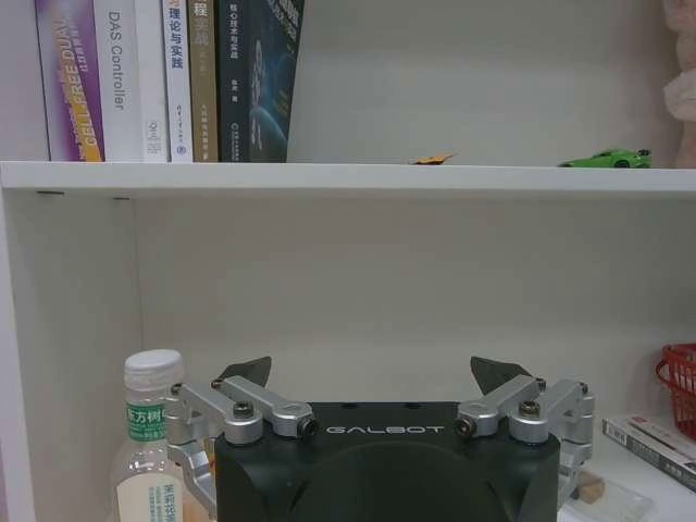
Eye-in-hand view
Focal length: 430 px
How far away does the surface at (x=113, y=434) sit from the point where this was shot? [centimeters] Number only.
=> 45
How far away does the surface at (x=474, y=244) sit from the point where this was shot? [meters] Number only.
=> 0.59
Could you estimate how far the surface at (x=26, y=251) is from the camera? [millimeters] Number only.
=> 313
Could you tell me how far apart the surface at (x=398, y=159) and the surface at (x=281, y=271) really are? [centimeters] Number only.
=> 21
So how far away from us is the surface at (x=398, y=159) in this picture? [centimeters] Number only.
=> 56
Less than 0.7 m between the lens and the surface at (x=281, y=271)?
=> yes
